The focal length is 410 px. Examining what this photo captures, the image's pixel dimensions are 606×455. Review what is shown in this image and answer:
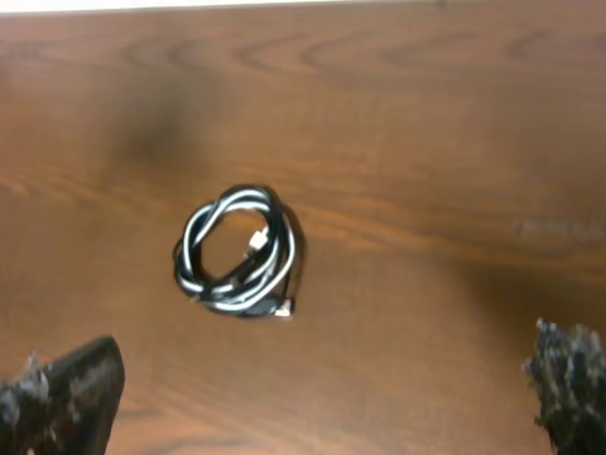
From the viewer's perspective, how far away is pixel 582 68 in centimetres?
40.3

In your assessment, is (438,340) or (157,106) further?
(157,106)

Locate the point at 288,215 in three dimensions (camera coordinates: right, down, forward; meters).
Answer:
(-0.014, -0.012, 0.411)

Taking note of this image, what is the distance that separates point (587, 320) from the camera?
0.302 m

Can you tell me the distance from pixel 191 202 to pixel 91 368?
1.239 ft

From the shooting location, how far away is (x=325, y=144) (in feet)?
1.443

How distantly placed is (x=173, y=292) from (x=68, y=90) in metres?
0.389

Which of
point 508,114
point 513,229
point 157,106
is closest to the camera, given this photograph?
point 513,229

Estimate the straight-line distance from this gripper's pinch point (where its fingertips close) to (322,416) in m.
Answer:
0.252

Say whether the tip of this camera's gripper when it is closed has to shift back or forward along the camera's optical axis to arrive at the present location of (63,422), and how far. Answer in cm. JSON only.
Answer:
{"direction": "back", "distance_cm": 1.9}

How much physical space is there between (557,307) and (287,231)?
23.2 cm

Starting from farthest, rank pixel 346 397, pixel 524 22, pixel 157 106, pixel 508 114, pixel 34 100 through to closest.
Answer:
pixel 34 100, pixel 157 106, pixel 524 22, pixel 508 114, pixel 346 397

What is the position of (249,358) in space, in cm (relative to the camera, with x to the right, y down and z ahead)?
(-4.6, 11.3, 35.6)

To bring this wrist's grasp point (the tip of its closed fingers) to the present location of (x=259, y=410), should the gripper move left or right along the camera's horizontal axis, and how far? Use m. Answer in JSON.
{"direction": "left", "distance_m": 0.038}

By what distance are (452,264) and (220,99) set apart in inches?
13.50

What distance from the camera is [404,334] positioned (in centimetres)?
33.2

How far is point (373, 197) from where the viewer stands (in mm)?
396

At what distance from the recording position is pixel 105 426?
3.49 inches

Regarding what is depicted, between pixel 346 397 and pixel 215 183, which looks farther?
pixel 215 183

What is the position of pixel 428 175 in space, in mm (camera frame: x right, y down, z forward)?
(122, -51, 392)

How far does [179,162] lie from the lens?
480mm

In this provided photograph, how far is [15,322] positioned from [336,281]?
0.340m

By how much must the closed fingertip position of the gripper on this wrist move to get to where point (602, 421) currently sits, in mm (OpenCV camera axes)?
(51, 1, -23)

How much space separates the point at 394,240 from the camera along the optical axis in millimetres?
370

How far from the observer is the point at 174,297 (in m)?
0.401

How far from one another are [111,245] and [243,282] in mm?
182

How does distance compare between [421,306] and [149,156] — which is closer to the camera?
[421,306]
